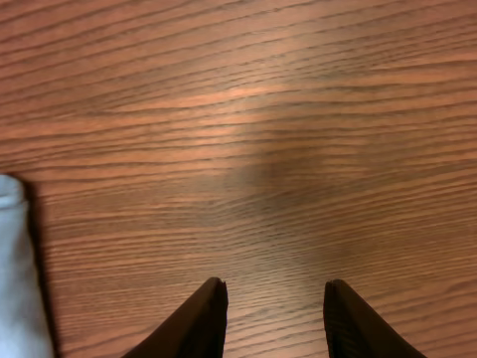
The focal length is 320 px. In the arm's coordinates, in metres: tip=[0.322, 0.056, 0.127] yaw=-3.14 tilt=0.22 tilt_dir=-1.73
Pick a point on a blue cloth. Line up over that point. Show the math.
Blue cloth: at (2, 313)
Where the gripper would land: (268, 186)
Error right in the image ≈ -0.181 m
Error up in the image ≈ -0.083 m
Image right, in the arm's axes = (cos(yaw), sin(yaw)) = (cos(-3.14), sin(-3.14)) = (-1.000, -0.002)
Image up, in the arm's axes = (-sin(yaw), cos(yaw)) = (0.002, -1.000)
Move = error right × image right + error up × image up = -0.181 × (-1.000, -0.002) + (-0.083) × (0.002, -1.000) = (0.181, 0.083) m
Goal = tip + move = (0.322, 0.056) + (0.181, 0.083) = (0.503, 0.139) m
Length of the move = √(0.181² + 0.083²) = 0.199 m
Lined up before the move (within 0.02 m)? 0.199 ≥ 0.02, so no
